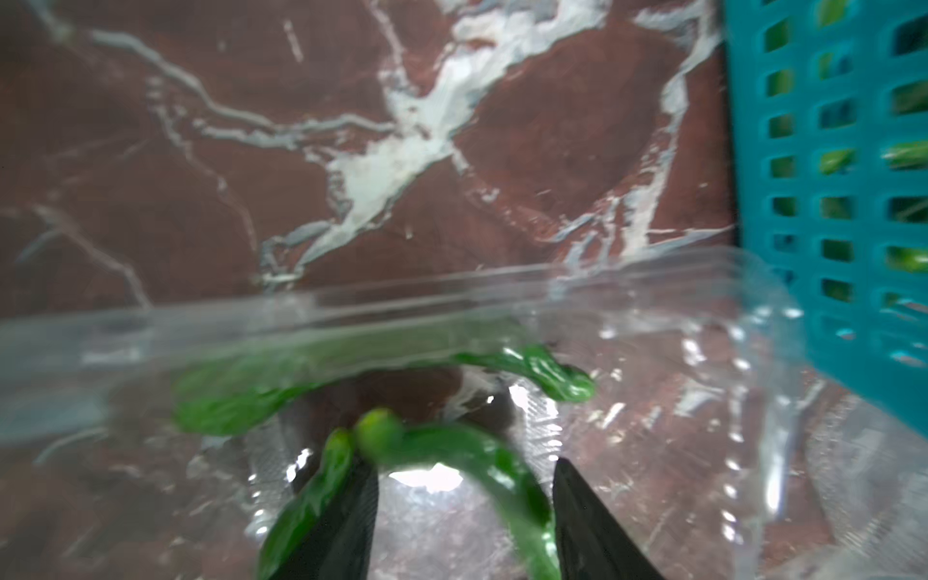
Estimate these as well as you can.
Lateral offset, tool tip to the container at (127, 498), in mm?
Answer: left by 90
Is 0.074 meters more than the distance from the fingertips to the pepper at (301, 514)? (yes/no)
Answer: yes
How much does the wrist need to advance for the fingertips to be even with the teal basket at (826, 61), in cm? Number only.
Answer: 3.4
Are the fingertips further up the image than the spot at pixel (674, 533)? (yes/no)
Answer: yes
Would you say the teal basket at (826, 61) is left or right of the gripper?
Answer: right
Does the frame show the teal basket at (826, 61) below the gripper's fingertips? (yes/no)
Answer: no
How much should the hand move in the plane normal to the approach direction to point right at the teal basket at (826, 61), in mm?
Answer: right by 91, up by 99
